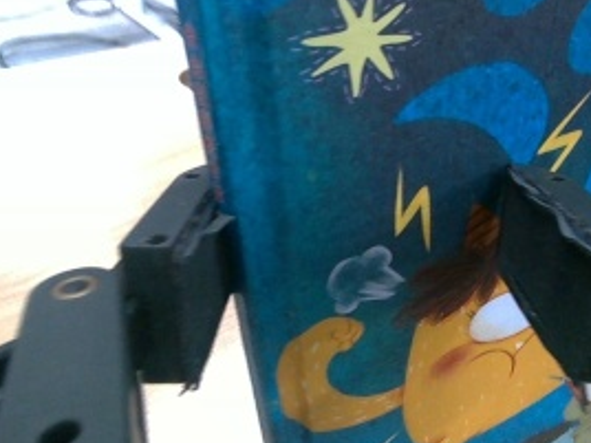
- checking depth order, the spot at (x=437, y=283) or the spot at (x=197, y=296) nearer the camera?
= spot at (x=197, y=296)
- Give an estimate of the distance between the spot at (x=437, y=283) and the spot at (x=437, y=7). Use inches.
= 2.1
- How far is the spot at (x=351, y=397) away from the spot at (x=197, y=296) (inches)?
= 1.9
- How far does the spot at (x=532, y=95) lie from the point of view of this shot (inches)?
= 3.4
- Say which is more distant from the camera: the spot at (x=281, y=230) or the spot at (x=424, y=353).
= spot at (x=424, y=353)
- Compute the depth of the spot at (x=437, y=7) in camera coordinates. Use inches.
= 2.9
